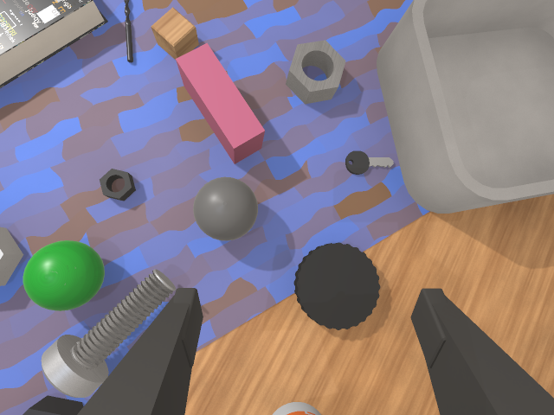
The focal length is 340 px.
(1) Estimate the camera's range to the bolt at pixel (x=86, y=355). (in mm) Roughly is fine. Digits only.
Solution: 202
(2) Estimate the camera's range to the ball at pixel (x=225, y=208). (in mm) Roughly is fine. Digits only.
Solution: 208
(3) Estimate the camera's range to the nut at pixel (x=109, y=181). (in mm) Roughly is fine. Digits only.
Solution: 239
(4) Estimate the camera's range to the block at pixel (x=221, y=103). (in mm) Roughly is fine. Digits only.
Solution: 225
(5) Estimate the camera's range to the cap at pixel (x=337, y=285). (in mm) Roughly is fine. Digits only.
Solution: 238
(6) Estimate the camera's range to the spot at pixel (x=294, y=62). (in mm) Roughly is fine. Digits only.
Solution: 253
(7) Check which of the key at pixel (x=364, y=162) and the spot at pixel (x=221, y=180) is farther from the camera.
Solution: key at pixel (x=364, y=162)
